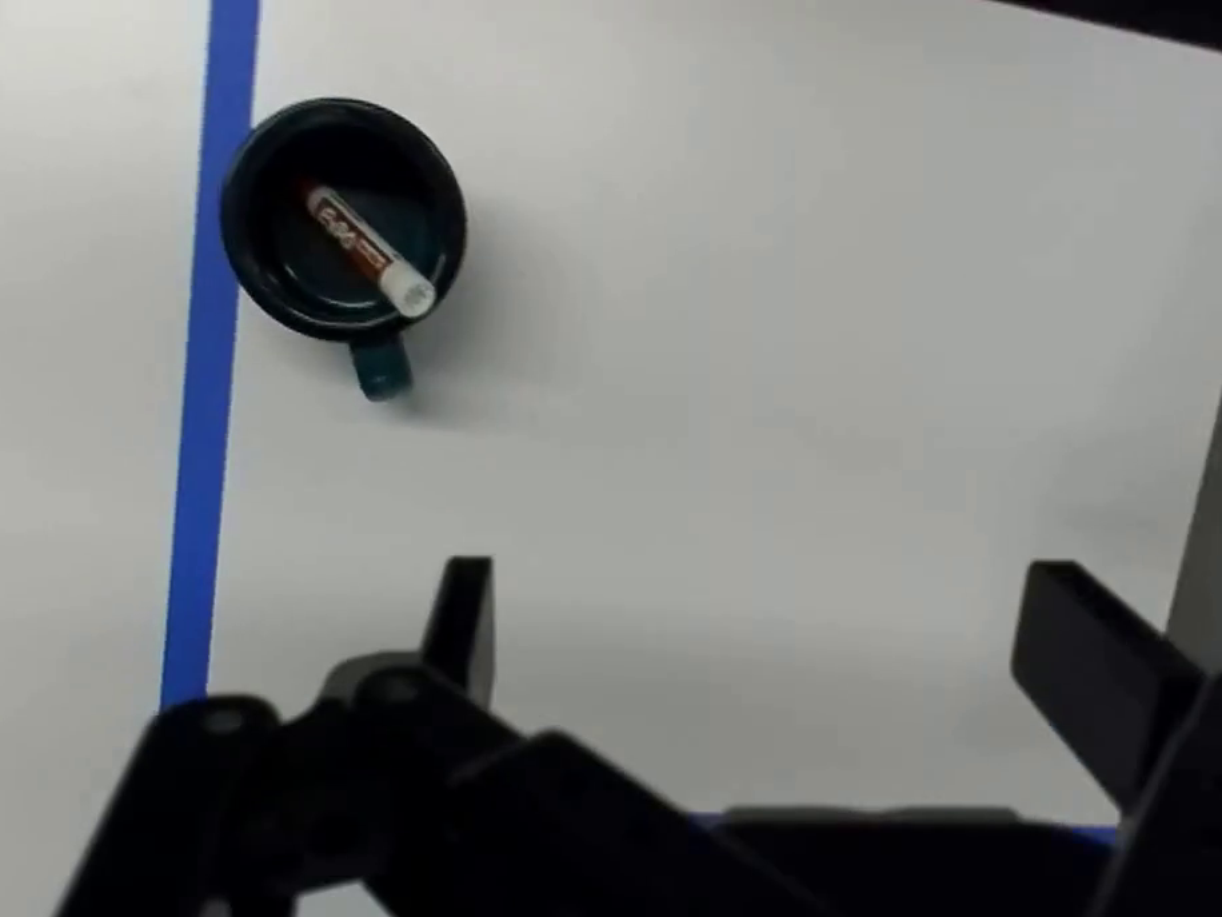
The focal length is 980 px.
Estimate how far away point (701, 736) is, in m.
0.612
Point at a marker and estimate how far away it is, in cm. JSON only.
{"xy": [367, 248], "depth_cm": 43.5}
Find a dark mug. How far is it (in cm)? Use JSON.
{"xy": [414, 166], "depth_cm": 43.4}
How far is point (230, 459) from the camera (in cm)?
52.9
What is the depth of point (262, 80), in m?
0.493
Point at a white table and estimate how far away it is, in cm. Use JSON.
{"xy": [775, 334], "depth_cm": 56.6}
